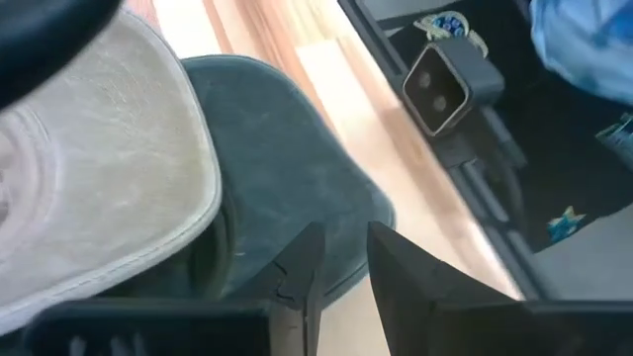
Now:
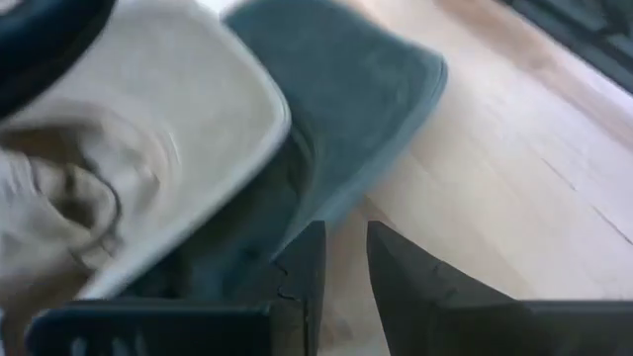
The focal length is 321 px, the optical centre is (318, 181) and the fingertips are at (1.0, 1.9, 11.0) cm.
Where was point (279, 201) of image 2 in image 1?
[169, 288]
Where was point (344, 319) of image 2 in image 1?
out of view
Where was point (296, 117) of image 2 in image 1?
[228, 197]
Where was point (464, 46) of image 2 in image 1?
[406, 195]
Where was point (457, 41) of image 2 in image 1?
[400, 184]
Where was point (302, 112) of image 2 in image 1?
[231, 194]
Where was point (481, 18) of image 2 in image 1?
[425, 173]
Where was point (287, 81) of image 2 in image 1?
[228, 158]
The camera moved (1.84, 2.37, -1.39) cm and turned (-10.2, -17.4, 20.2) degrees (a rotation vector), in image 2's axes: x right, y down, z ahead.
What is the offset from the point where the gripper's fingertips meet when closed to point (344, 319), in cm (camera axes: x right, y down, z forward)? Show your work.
Match in image 1: out of view, so can't triangulate
Depth by eye ≈ 17.7 cm
Right of the camera = (x - centre x) * depth / focal length = (344 - 318) * 17.7 / 321 = 1.4 cm
Down from the camera = (y - centre y) * depth / focal length = (319 - 181) * 17.7 / 321 = 7.6 cm
From the fingertips = (right, down, depth) - fingertips = (1.4, 7.6, 17.7) - (1.0, 1.9, 11.0) = (0.4, 5.7, 6.7) cm
Between the fingers? no
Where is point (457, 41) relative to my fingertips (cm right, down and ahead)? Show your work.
Match in image 1: (400, 184)
Lens distortion: small
Corrected for the turn = (400, 184) rotated by (10.2, 17.4, -20.2) degrees = (502, 71)
Disparity in x = 502 - 457 = 45 px
Pixels from centre = 502 - 318 = 184 px
Depth = (focal length * move right - pixels from centre * move ahead) / disparity = (321 * 1.84 - 184 * (-1.39)) / 45 = (590.64 - (-255.76)) / 45 = 846.4 / 45 = 18.8 cm
Right of the camera = (x - centre x) * depth / focal length = (457 - 318) * 18.8 / 321 = 8.1 cm
Down from the camera = (y - centre y) * depth / focal length = (41 - 181) * 18.8 / 321 = -8.2 cm
From the fingertips = (right, down, depth) - fingertips = (8.1, -8.2, 18.8) - (1.0, 1.9, 11.0) = (7.1, -10.1, 7.8) cm
Between the fingers? no
